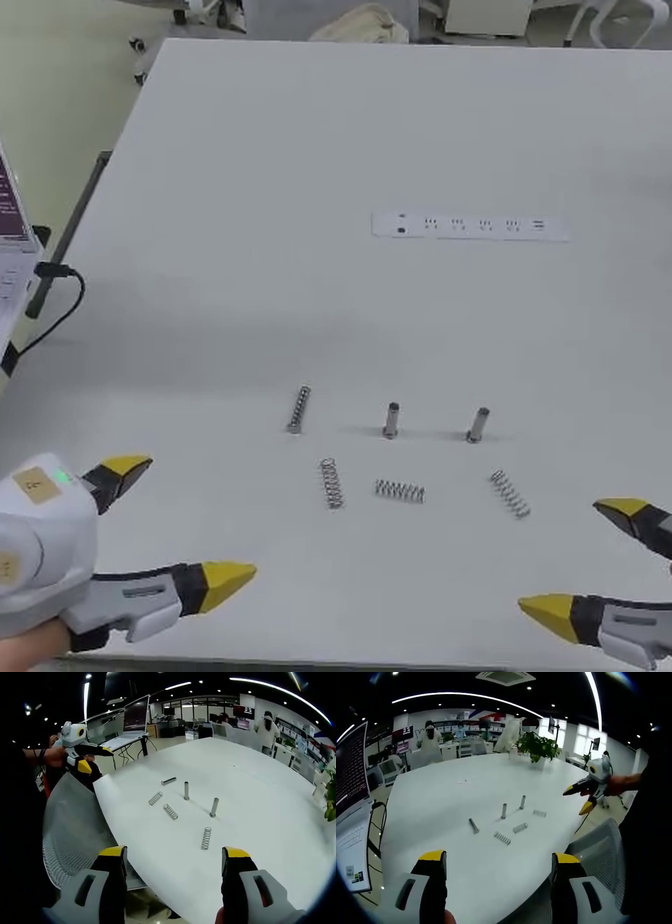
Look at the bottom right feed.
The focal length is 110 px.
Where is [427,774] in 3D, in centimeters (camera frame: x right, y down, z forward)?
(-56.2, -21.8, 68.8)

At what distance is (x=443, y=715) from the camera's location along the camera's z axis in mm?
3543

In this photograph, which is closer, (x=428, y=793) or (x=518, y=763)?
(x=428, y=793)

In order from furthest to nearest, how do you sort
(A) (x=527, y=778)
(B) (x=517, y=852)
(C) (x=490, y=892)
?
(A) (x=527, y=778) → (B) (x=517, y=852) → (C) (x=490, y=892)

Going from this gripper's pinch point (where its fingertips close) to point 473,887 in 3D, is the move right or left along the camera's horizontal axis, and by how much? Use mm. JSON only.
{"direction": "left", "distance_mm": 64}

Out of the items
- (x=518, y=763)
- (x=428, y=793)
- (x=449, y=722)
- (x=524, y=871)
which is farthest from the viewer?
(x=449, y=722)

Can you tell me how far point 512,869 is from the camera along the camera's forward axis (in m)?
0.233

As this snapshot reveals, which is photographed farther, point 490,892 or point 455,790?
point 455,790

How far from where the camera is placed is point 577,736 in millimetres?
3716

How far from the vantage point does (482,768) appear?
800 mm

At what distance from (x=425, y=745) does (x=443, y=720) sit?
138.49 inches

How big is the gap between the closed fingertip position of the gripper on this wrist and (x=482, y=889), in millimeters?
153

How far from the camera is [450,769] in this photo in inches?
30.20

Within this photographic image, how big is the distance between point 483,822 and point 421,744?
98.08 inches

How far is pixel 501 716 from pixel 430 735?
5.063 meters

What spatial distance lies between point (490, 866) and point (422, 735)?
2.659 m

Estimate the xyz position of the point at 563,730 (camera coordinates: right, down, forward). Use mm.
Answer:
(3176, -3709, 4145)

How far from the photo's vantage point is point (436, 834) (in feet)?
0.945

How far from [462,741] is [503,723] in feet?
12.168

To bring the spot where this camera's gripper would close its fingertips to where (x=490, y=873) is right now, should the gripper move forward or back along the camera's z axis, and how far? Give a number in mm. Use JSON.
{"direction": "forward", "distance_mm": 104}

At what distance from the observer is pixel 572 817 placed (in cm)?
41.3

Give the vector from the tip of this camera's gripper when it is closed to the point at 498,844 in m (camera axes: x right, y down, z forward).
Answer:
(-0.011, 0.056, 0.178)

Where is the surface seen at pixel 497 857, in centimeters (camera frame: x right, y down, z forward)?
(-1.1, 13.8, 25.9)

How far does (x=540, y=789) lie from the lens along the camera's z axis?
0.596m

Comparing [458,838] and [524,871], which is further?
[458,838]

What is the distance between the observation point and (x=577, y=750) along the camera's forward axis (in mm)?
3966

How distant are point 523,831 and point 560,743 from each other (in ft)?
19.590
